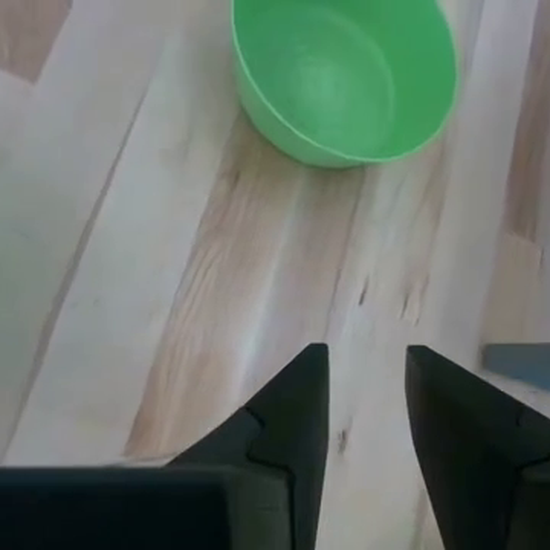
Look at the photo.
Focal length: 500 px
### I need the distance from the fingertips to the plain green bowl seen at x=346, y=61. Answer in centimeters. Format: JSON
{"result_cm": 21.9}

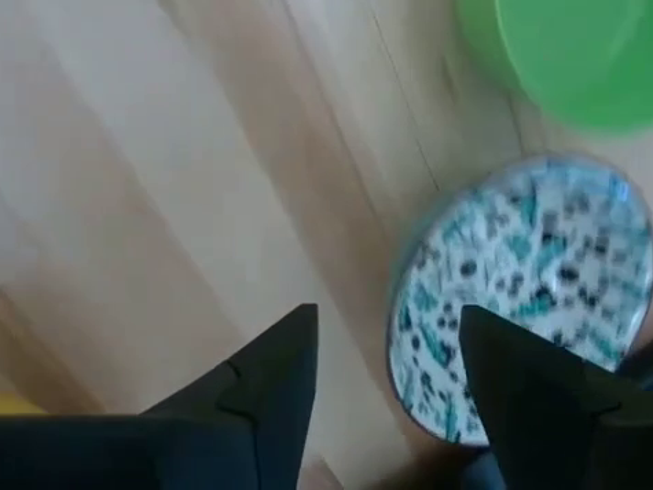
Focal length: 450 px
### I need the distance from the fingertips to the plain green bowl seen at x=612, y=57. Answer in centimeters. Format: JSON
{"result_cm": 17.0}

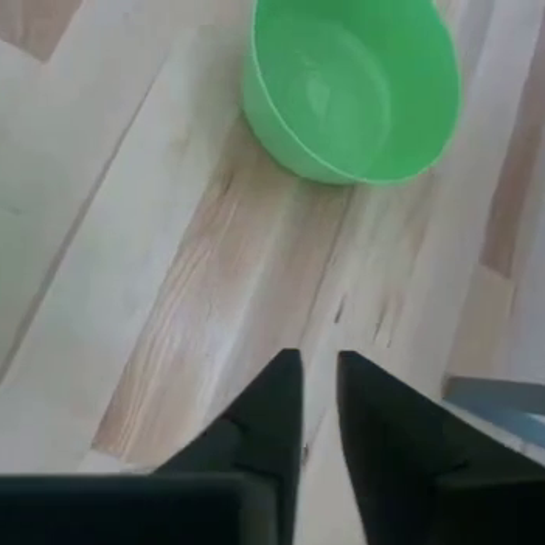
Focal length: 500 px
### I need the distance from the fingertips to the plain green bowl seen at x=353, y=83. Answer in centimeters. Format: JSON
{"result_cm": 22.1}

